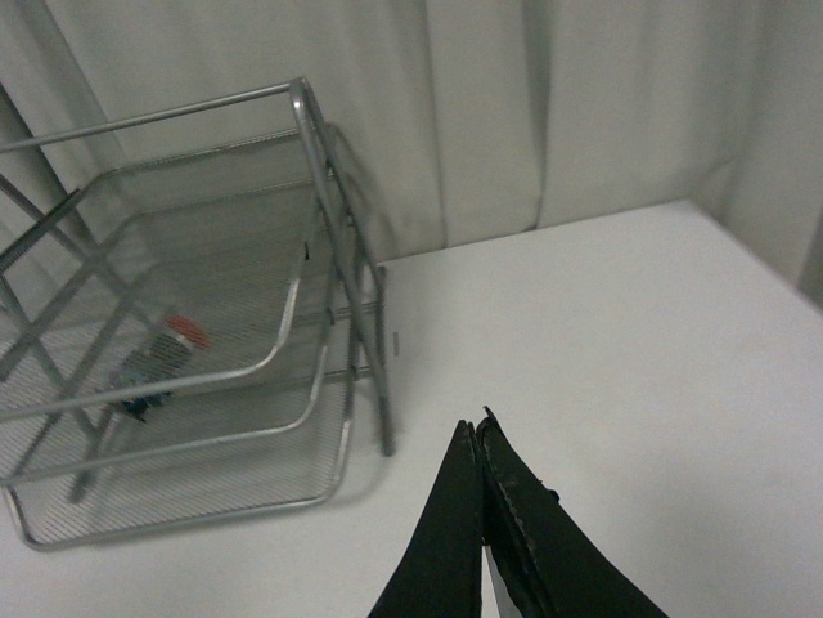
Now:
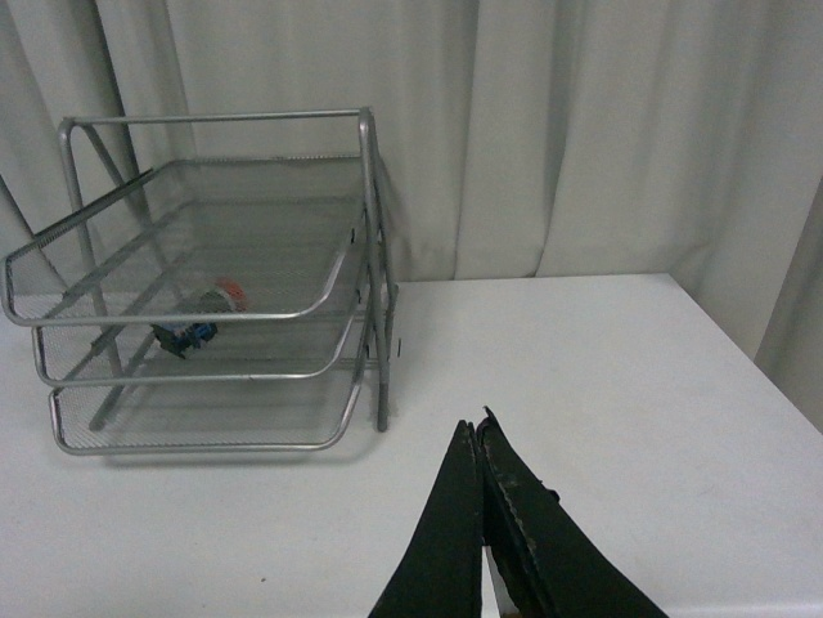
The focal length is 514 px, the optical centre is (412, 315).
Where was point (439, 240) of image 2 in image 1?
[422, 208]
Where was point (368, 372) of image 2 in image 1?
[365, 382]
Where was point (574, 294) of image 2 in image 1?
[583, 243]
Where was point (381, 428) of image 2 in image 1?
[388, 451]
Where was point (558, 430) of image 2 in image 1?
[589, 422]
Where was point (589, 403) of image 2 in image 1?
[620, 381]
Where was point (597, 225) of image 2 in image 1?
[600, 161]
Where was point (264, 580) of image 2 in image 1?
out of view
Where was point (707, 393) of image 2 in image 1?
[755, 347]
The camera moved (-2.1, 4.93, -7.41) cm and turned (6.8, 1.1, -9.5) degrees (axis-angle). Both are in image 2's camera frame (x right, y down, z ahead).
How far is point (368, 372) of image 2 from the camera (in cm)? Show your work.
Match in image 1: (365, 382)
Lens distortion: small
Without the rotation = (365, 382) rotated by (-6.8, -1.1, 9.5) degrees = (338, 435)
Parallax in y = 435 - 372 = 63 px
Pixels from centre = 435 - 315 = 120 px
Depth = (focal length * move down - pixels from centre * move ahead) / parallax = (514 * 4.93 - 120 * (-7.41)) / 63 = (2534.02 - (-889.2)) / 63 = 3423.22 / 63 = 54.3 cm
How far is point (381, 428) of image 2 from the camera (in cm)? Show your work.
Match in image 1: (388, 451)
Lens distortion: small
Without the rotation = (388, 451) rotated by (-6.8, -1.1, 9.5) degrees = (349, 512)
Parallax in y = 512 - 428 = 84 px
Pixels from centre = 512 - 315 = 197 px
Depth = (focal length * move down - pixels from centre * move ahead) / parallax = (514 * 4.93 - 197 * (-7.41)) / 84 = (2534.02 - (-1459.77)) / 84 = 3993.79 / 84 = 47.5 cm
